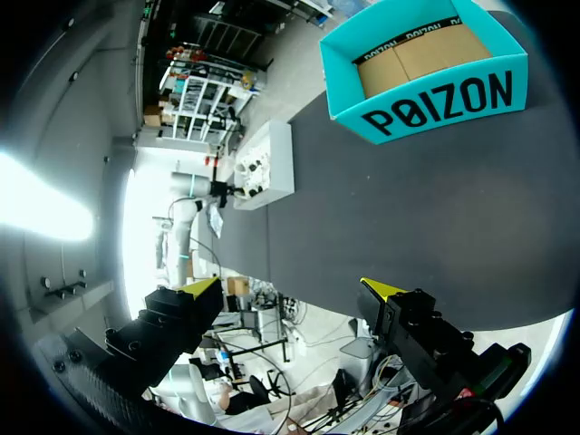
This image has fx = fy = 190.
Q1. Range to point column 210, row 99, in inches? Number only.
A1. 146.4

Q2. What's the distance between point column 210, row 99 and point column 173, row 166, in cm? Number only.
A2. 203.5

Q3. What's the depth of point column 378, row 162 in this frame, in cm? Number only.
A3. 40.8

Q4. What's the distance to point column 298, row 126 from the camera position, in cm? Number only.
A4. 67.6

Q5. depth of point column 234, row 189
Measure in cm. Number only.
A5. 82.8

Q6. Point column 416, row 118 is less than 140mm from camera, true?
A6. nope

